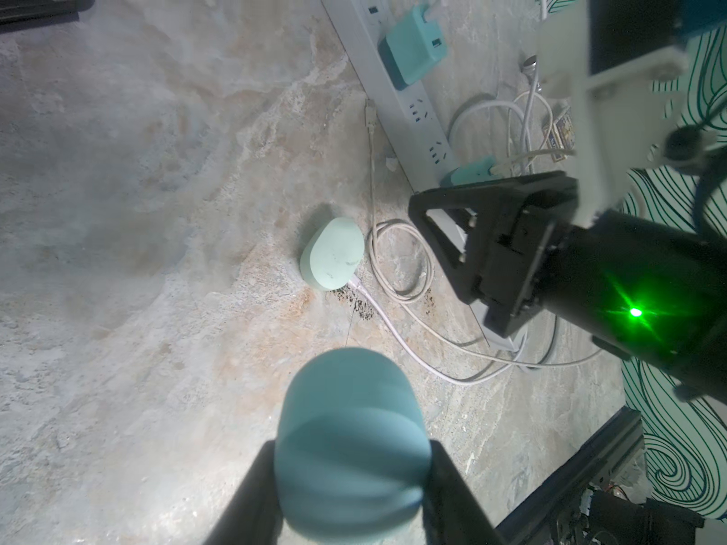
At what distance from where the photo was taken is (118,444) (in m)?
0.169

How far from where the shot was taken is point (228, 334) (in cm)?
21.0

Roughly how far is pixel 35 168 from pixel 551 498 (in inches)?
24.46

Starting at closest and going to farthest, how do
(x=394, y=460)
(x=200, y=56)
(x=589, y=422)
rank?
(x=394, y=460), (x=200, y=56), (x=589, y=422)

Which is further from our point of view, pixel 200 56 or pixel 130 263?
pixel 200 56

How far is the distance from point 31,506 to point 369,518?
19.4 cm

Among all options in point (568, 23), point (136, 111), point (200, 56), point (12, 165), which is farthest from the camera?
point (200, 56)

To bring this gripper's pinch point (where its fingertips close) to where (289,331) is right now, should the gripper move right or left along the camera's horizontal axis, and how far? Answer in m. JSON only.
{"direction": "left", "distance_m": 0.054}

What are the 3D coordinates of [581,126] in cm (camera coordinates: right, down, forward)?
(9.3, -5.8, 13.7)

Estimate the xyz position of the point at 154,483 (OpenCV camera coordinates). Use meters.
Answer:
(-0.128, 0.121, 0.177)

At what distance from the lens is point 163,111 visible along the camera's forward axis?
200 millimetres

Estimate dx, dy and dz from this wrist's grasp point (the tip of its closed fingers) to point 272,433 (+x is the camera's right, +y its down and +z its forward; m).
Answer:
(-0.063, 0.060, 0.127)

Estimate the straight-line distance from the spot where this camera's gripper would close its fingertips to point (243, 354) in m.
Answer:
0.146

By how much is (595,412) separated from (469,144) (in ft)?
1.582

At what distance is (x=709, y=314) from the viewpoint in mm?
122

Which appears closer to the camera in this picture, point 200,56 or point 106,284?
point 106,284

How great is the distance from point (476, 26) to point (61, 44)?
18.45 inches

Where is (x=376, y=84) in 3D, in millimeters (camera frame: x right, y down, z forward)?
(11, -166, 293)

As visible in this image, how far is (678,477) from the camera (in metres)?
0.619

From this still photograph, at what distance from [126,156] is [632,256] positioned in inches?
10.87

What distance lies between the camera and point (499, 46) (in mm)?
469

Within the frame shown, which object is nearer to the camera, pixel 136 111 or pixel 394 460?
pixel 394 460

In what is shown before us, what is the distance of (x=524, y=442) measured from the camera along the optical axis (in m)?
0.410

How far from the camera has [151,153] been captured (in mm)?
193

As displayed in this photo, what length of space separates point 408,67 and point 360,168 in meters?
0.086

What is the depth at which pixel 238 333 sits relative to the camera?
0.215 m

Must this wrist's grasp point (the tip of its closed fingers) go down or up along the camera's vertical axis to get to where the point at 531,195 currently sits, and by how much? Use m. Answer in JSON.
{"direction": "up", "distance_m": 0.088}
